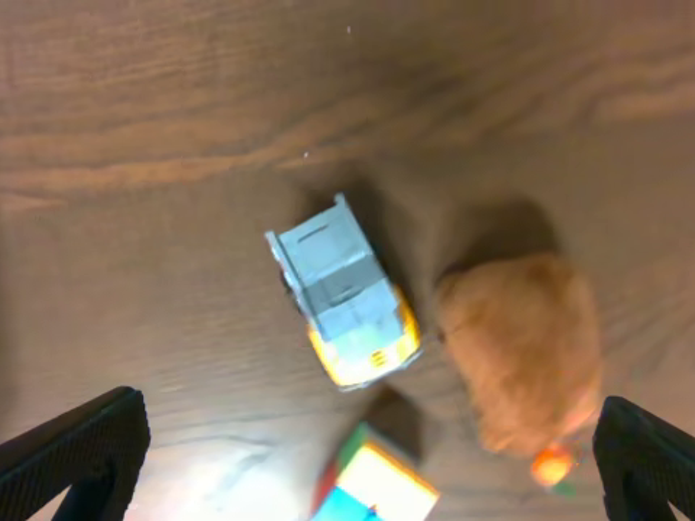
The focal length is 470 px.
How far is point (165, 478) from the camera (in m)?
0.30
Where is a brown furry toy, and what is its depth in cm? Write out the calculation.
Pixel: (524, 348)
Edge pixels: (467, 389), (601, 348)
Apparent span = sqrt((601 - 467)**2 + (389 - 348)**2) = 140 px
Actual span ~ 7.4 cm
Distance from the camera = focal length * actual span / apparent span = 470 * 7.4 / 140 = 24.8 cm
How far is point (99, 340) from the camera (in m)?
0.30
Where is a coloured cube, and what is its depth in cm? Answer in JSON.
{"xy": [375, 485], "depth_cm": 25.1}
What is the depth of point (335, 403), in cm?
30.5
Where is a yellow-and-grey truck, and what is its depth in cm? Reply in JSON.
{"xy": [343, 297], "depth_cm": 23.8}
